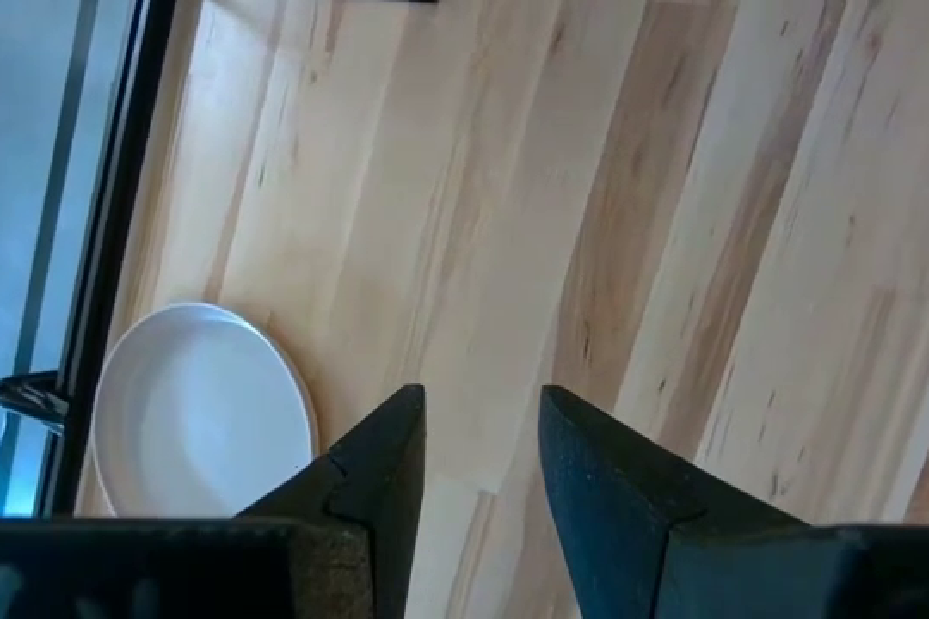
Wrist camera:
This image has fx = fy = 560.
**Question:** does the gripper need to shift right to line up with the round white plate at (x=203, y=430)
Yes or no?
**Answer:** No.

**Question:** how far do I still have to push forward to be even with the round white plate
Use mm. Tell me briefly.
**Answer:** Approx. 240mm.

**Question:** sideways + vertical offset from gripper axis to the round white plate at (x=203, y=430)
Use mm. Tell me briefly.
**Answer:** You'd move 175mm left and 154mm down.

